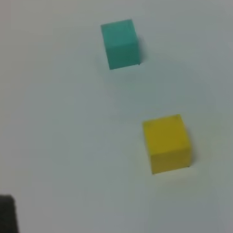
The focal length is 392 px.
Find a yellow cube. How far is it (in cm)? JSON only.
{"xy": [167, 143], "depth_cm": 37.2}
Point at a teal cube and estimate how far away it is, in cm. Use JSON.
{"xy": [120, 44], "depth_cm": 46.0}
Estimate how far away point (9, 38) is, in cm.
54.0
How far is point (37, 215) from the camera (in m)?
0.38
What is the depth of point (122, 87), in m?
0.47
